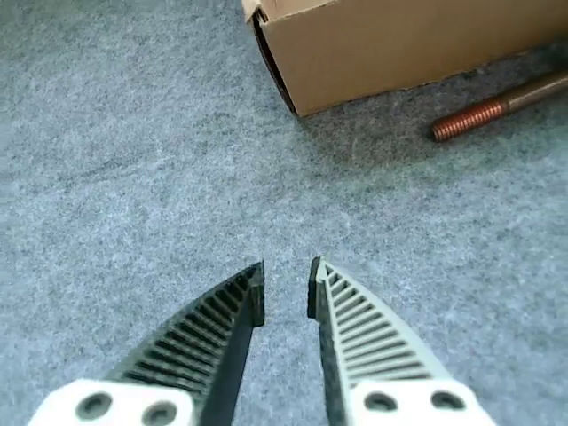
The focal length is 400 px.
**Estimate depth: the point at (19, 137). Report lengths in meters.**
approx. 0.243m

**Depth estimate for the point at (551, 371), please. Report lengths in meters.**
approx. 0.133m

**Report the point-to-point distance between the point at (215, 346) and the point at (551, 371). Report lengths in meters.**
approx. 0.114m

